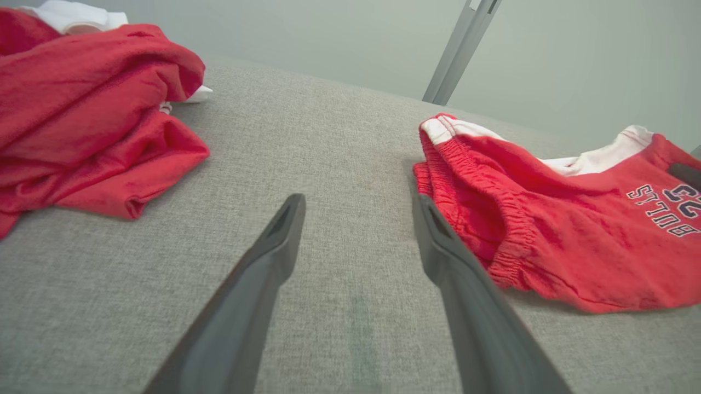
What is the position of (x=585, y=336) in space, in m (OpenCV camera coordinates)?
(0.148, 0.095, 0.160)

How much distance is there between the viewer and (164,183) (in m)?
0.150

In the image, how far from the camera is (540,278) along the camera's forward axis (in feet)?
0.500

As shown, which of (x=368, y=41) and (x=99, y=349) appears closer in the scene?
(x=99, y=349)

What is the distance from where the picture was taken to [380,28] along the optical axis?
22.31 inches

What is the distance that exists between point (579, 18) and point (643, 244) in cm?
65.1

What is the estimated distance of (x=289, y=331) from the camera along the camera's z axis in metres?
0.125

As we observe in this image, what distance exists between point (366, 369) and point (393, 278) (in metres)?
0.049

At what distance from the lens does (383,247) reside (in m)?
0.169

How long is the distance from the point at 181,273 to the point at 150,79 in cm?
10.5

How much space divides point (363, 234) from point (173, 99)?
15.6 cm

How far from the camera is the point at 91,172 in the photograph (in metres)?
0.140

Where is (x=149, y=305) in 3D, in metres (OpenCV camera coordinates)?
(-0.092, 0.054, 0.118)

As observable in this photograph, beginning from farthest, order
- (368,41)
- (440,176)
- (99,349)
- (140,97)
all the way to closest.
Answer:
(368,41) → (440,176) → (140,97) → (99,349)

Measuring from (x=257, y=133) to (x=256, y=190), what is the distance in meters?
0.063

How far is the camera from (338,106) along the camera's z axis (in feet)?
0.941

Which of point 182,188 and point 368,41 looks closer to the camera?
point 182,188

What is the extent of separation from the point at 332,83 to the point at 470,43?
1.456 ft

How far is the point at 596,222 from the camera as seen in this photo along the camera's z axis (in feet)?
0.577

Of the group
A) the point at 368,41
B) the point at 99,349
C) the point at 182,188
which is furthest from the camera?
the point at 368,41

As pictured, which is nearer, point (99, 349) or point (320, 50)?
point (99, 349)

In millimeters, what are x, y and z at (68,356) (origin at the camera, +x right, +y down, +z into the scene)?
(-113, 68, 98)

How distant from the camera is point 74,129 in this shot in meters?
0.124
